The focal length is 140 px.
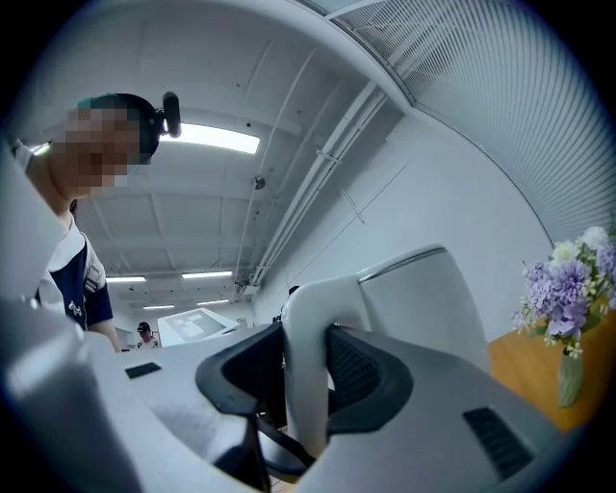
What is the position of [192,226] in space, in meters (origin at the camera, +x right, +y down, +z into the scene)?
(-2.342, -0.432, 2.467)

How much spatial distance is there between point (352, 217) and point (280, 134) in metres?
1.616

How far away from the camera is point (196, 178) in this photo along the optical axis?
1.846 m

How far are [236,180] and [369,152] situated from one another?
2.067 meters

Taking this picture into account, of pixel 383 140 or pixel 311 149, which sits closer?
pixel 383 140

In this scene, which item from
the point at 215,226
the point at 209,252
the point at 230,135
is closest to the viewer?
the point at 230,135

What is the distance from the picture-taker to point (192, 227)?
2494 millimetres

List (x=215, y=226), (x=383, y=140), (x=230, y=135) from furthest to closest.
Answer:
1. (x=215, y=226)
2. (x=383, y=140)
3. (x=230, y=135)

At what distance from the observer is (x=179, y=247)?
2685 mm

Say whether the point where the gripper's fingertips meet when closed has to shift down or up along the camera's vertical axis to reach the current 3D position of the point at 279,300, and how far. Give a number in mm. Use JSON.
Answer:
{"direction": "down", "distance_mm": 1309}

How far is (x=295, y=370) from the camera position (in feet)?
0.271

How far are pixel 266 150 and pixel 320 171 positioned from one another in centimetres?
68.8

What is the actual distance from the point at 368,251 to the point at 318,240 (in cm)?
91.7

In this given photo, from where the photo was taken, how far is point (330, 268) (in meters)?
2.154

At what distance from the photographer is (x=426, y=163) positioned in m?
1.038

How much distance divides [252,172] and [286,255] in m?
1.823

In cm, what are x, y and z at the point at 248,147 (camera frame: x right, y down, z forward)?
(-59.0, -100.7, 122.6)

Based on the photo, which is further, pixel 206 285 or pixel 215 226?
pixel 206 285

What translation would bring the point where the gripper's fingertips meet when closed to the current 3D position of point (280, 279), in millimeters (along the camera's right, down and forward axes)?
(-656, 725, 3362)

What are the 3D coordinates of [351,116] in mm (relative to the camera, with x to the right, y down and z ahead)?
(441, -1309, 1121)

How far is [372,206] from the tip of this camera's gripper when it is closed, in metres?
1.741

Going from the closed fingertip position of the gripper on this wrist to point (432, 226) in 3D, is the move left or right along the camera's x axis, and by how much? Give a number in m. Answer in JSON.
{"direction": "right", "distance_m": 1.143}

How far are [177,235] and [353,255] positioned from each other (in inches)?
134.65

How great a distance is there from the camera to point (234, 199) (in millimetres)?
2449

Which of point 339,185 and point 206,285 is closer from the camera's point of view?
point 339,185

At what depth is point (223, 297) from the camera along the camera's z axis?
4.448m

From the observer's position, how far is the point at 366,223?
165.7 centimetres
